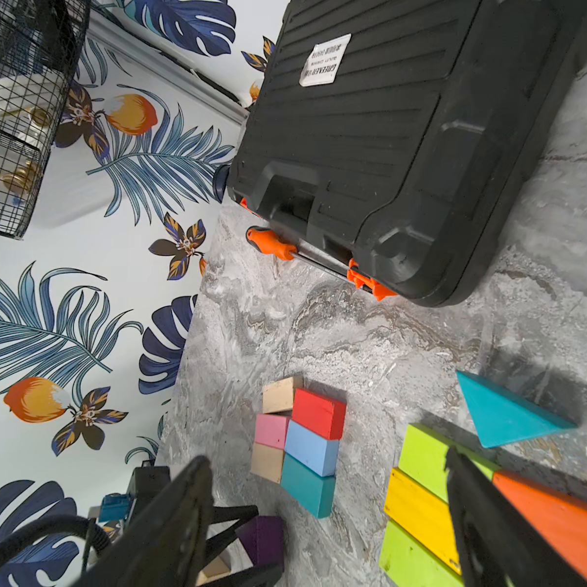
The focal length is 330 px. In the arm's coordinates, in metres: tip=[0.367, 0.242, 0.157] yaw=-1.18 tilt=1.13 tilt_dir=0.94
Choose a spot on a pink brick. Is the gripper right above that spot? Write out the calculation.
Pink brick: pixel (269, 424)
Going straight down, the gripper lands at: (523, 461)
Offset right in the image ≈ -0.249 m
Offset up in the image ≈ 0.025 m
Image right, in the arm's axes = (cos(yaw), sin(yaw)) = (cos(-1.18), sin(-1.18)) = (0.381, -0.925)
Image up, in the arm's axes = (-sin(yaw), cos(yaw)) = (0.925, 0.381)
Move = offset right × image right + offset up × image up = -0.249 × (0.381, -0.925) + 0.025 × (0.925, 0.381) = (-0.072, 0.240) m
Target = tip + move = (0.367, 0.242) + (-0.072, 0.240) = (0.295, 0.482) m
Length of the move = √((-0.072)² + 0.240²) = 0.251 m
Lined up (within 0.02 m)? 0.251 ≥ 0.02, so no
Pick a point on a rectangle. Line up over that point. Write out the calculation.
Rectangle: pixel (308, 447)
Going straight down, the gripper lands at: (523, 461)
Offset right in the image ≈ -0.180 m
Offset up in the image ≈ 0.005 m
Image right, in the arm's axes = (cos(yaw), sin(yaw)) = (cos(-1.18), sin(-1.18)) = (0.381, -0.925)
Image up, in the arm's axes = (-sin(yaw), cos(yaw)) = (0.925, 0.381)
Move = offset right × image right + offset up × image up = -0.180 × (0.381, -0.925) + 0.005 × (0.925, 0.381) = (-0.064, 0.168) m
Target = tip + move = (0.367, 0.242) + (-0.064, 0.168) = (0.303, 0.410) m
Length of the move = √((-0.064)² + 0.168²) = 0.180 m
Lined up already (within 0.02 m)? 0.180 ≥ 0.02, so no
